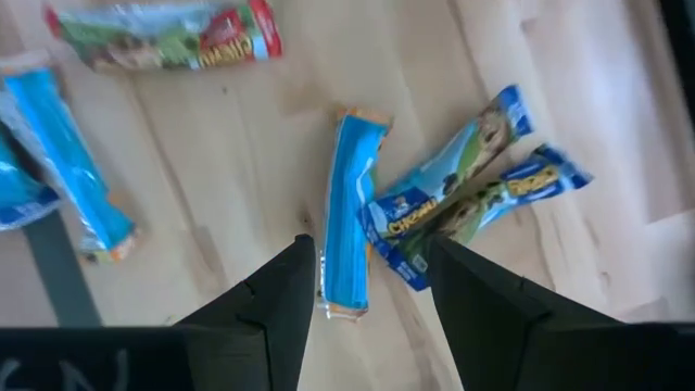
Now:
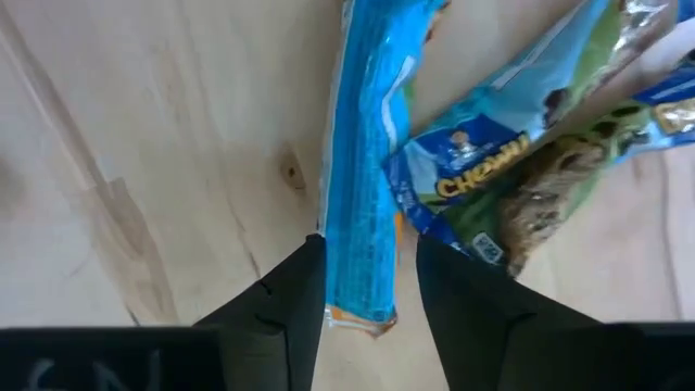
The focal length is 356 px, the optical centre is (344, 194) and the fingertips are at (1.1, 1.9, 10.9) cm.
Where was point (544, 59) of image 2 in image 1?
[444, 157]
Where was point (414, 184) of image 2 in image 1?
[375, 226]
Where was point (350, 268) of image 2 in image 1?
[340, 275]
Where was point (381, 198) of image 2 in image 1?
[357, 232]
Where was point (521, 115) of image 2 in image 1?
[433, 187]
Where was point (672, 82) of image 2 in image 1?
[522, 167]
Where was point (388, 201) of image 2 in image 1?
[361, 234]
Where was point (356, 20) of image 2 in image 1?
[342, 139]
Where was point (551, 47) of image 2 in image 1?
[448, 151]
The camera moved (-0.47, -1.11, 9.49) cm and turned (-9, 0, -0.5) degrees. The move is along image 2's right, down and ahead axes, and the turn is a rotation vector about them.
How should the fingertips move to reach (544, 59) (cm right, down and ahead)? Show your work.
Match in image 1: (444, 157)
Lens distortion: small
Corrected for the turn = (444, 157) rotated by (9, 0, 0.5) degrees = (447, 100)
Shift in x = 447 - 544 = -97 px
Pixels from centre = 447 - 344 = 103 px
Depth = (focal length * move right - pixels from centre * move ahead) / shift = (356 * (-0.47) - 103 * 9.49) / (-97) = (-167.32 - 977.47) / (-97) = -1144.79 / (-97) = 11.8 cm
Right of the camera = (x - centre x) * depth / focal length = (544 - 344) * 11.8 / 356 = 6.6 cm
Down from the camera = (y - centre y) * depth / focal length = (59 - 194) * 11.8 / 356 = -4.5 cm
From the fingertips = (right, down, depth) - fingertips = (6.6, -4.5, 11.8) - (1.1, 1.9, 10.9) = (5.5, -6.4, 0.9) cm
Between the fingers? no
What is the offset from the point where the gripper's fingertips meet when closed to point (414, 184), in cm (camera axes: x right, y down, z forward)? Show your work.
Match in image 1: (375, 226)
Lens distortion: small
Corrected for the turn = (375, 226) rotated by (9, 0, 0.5) degrees = (375, 170)
Shift in x = 375 - 414 = -39 px
Pixels from centre = 375 - 344 = 31 px
Depth = (focal length * move right - pixels from centre * move ahead) / shift = (356 * (-0.47) - 31 * 9.49) / (-39) = (-167.32 - 294.19) / (-39) = -461.51 / (-39) = 11.8 cm
Right of the camera = (x - centre x) * depth / focal length = (414 - 344) * 11.8 / 356 = 2.3 cm
Down from the camera = (y - centre y) * depth / focal length = (184 - 194) * 11.8 / 356 = -0.3 cm
From the fingertips = (right, down, depth) - fingertips = (2.3, -0.3, 11.8) - (1.1, 1.9, 10.9) = (1.2, -2.2, 0.9) cm
Between the fingers? no
